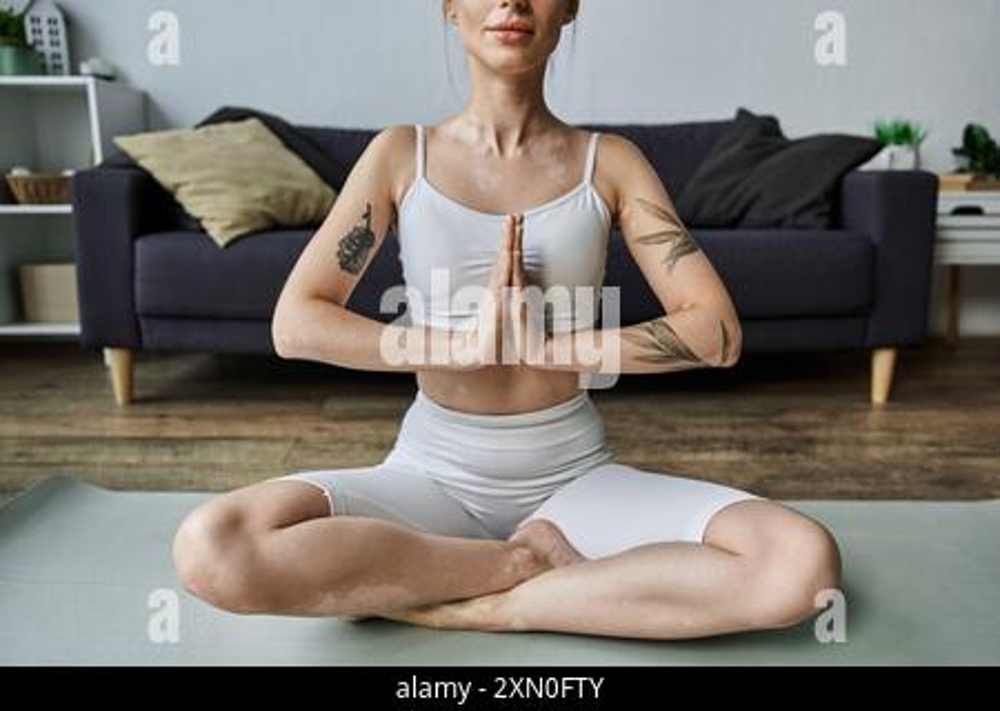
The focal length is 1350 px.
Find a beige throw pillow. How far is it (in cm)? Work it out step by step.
Position in the image: (232, 176)
Edge pixels: (116, 141), (332, 205)
Size in pixels = sqrt((332 - 116)**2 + (205 - 141)**2) = 225 px
Real size ~ 51.5 cm
Distance from the camera = focal length * real size / size in pixels = 1350 * 51.5 / 225 = 309.0 cm
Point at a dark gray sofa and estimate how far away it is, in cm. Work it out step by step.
Position in the image: (754, 267)
Edge pixels: (81, 267), (927, 261)
Size in pixels = sqrt((927 - 81)**2 + (267 - 261)**2) = 846 px
Real size ~ 184.3 cm
Distance from the camera = focal length * real size / size in pixels = 1350 * 184.3 / 846 = 294.1 cm
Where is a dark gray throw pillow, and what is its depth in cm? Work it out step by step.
Position in the image: (772, 176)
Edge pixels: (681, 194), (881, 147)
Size in pixels = sqrt((881 - 681)**2 + (194 - 147)**2) = 205 px
Real size ~ 48.3 cm
Distance from the camera = focal length * real size / size in pixels = 1350 * 48.3 / 205 = 318.1 cm
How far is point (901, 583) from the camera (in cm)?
205.6
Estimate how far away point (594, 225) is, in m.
1.962
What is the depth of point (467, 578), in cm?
191.1
